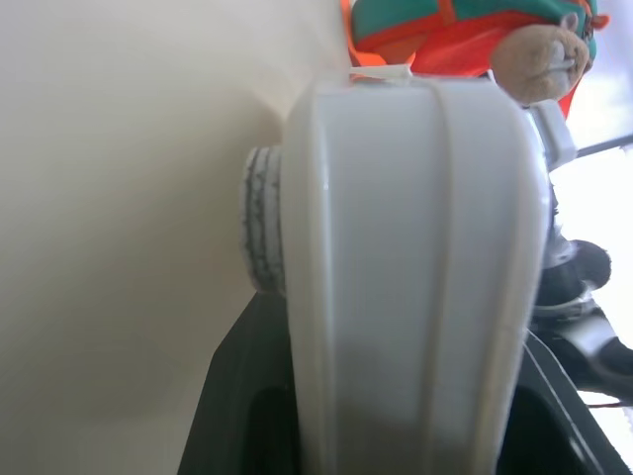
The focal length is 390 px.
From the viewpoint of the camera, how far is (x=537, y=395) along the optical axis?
0.062 meters

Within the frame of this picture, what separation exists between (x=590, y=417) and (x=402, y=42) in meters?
0.446

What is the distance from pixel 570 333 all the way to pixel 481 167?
13.74 inches

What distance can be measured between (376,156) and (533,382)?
46mm

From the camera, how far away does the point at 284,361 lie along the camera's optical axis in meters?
0.063

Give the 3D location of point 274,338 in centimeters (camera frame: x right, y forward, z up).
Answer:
(-0.7, 6.6, -1.7)

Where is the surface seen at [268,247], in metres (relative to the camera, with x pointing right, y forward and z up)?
(-0.007, 0.061, -0.001)

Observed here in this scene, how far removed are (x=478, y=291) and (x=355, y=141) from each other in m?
0.028

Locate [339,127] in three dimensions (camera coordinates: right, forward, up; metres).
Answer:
(0.003, 0.056, 0.016)

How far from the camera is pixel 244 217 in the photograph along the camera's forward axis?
0.208 feet

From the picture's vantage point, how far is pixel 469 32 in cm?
40.5

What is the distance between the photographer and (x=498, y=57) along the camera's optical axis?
413mm

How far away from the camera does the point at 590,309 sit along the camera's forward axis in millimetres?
333

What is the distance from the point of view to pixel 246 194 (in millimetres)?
61

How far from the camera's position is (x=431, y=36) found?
0.417 meters

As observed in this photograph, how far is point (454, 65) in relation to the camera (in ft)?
1.415
